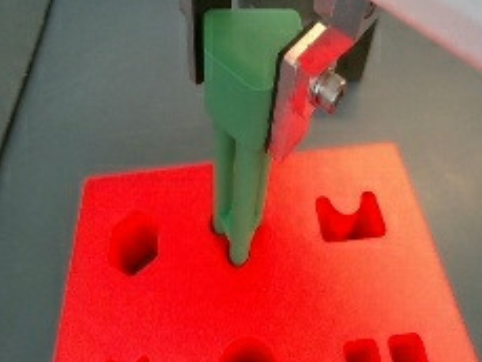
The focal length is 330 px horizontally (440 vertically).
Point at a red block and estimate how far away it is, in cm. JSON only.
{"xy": [352, 316], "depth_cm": 18.3}
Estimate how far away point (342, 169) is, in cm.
23.0
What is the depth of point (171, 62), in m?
0.366
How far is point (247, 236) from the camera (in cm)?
18.4
